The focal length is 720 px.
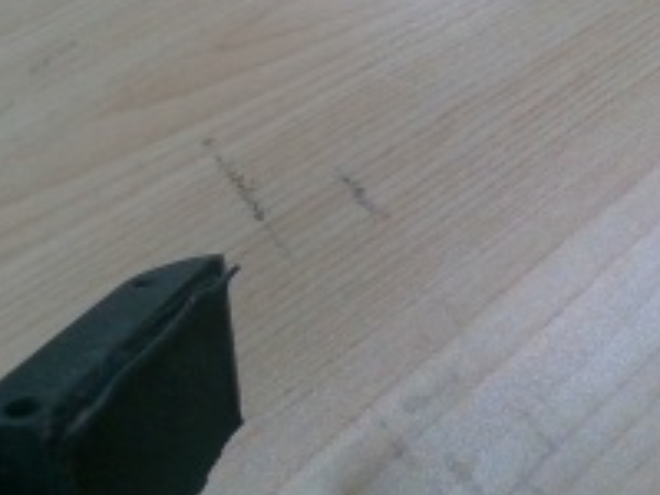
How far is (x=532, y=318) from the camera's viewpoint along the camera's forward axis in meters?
0.144

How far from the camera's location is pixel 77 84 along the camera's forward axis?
205mm

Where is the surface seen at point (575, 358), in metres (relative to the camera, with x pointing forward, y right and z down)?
(0.138, 0.049, 0.022)

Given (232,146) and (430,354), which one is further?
(232,146)

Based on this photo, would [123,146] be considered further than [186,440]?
Yes

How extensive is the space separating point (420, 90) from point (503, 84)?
2.1cm

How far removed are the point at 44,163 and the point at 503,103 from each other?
0.374 feet

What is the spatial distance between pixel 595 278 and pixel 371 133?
0.065 meters

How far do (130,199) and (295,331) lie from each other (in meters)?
0.056

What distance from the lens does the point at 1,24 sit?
222 mm

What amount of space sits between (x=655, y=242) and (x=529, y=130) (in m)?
0.041

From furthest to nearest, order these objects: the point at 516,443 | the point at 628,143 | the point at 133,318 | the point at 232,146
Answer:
the point at 232,146 → the point at 628,143 → the point at 516,443 → the point at 133,318

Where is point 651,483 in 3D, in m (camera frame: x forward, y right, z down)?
(0.123, 0.059, 0.044)

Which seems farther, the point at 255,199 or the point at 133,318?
the point at 255,199

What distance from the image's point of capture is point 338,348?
0.495 ft

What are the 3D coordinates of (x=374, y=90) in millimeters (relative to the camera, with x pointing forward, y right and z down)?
(182, 12, -40)

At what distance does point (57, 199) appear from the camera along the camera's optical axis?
0.612 ft

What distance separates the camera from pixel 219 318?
94mm

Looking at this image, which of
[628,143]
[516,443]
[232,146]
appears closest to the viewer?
[516,443]

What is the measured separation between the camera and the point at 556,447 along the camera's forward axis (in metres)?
0.131

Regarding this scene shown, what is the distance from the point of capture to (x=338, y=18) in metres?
0.197

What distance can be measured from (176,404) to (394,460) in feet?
0.209

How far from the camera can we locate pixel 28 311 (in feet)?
0.566
